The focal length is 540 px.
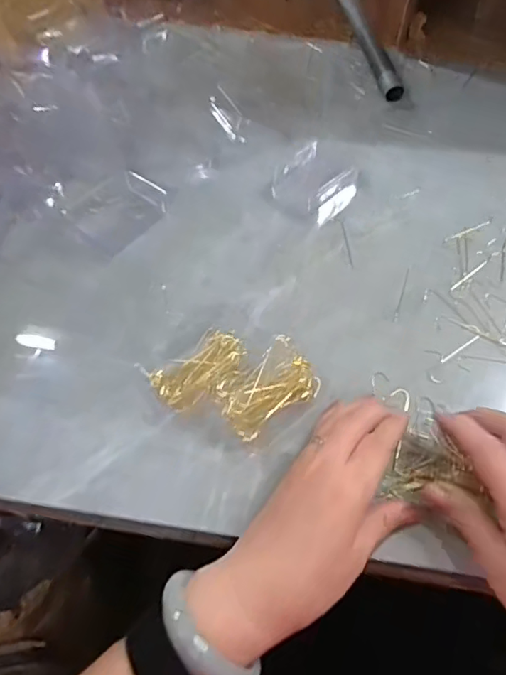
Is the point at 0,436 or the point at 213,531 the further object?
the point at 0,436

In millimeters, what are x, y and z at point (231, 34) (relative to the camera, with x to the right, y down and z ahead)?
(-29, -404, 682)

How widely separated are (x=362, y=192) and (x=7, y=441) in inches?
14.08

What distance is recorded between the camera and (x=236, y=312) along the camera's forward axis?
0.444m

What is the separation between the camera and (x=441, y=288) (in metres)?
0.441

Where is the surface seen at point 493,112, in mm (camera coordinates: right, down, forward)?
(275, -258, 558)

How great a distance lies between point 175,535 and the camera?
0.374m

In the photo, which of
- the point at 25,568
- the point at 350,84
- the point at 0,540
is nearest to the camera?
the point at 350,84

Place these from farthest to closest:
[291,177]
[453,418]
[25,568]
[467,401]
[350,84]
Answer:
[25,568] → [350,84] → [291,177] → [467,401] → [453,418]

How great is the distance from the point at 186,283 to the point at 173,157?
15.7cm

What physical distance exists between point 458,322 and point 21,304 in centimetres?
36.3

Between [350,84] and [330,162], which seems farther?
[350,84]

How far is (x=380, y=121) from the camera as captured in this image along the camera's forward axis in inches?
22.03

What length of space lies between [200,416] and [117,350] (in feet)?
0.304

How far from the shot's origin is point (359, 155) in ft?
1.741

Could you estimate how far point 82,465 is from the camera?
0.398 metres

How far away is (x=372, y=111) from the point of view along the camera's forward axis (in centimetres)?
57.0

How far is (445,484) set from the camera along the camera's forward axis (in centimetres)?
32.8

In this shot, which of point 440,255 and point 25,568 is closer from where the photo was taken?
point 440,255

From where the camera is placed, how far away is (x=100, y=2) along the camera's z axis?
72.3 centimetres

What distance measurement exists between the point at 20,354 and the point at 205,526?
0.667 feet

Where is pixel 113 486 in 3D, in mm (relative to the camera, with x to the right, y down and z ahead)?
(-90, 96, 389)

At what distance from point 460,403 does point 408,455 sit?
6.0cm
